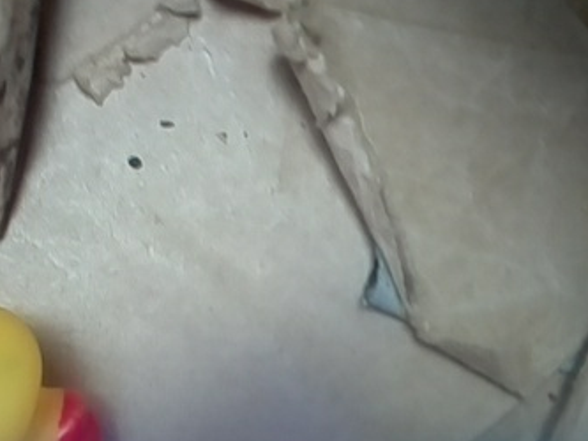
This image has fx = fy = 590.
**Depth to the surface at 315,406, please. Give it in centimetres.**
Looks like 9 centimetres.

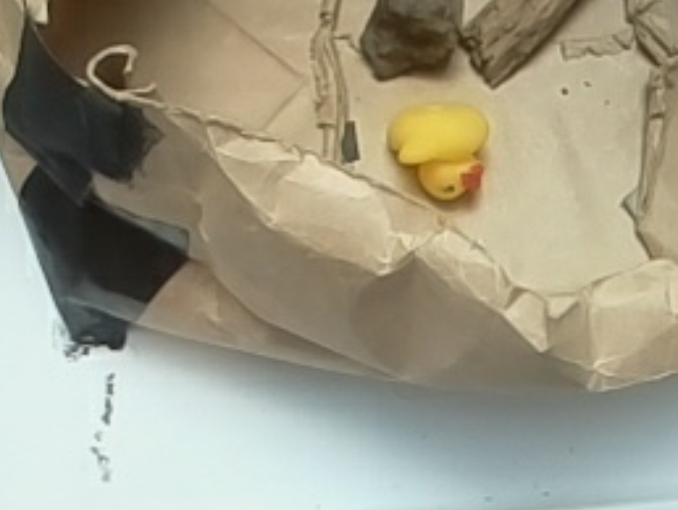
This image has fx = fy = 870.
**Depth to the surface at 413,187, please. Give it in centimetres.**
Looks like 30 centimetres.

